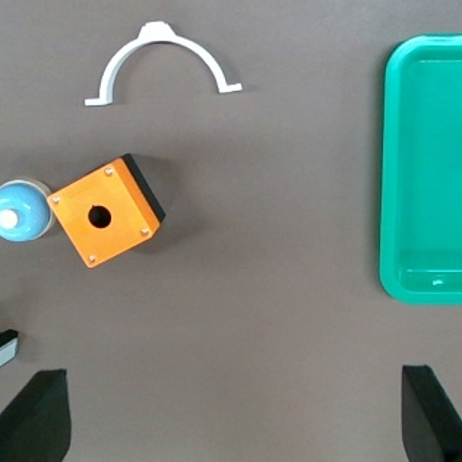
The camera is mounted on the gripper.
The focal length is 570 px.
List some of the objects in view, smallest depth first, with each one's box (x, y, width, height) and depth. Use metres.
1. orange box: [50, 155, 115, 113]; 0.518 m
2. white plastic arch handle: [85, 22, 158, 85]; 0.534 m

